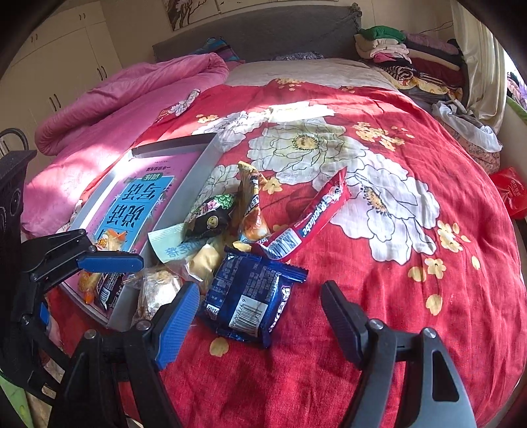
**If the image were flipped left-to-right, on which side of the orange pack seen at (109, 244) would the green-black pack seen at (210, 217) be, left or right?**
left

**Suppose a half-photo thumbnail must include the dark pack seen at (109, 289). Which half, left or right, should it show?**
left

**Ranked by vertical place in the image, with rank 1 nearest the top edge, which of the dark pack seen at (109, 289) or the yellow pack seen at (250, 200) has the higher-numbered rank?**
the dark pack

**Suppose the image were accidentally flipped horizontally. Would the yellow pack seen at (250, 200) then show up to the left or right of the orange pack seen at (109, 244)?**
left

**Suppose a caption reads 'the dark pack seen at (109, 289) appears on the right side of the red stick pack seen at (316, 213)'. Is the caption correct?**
no

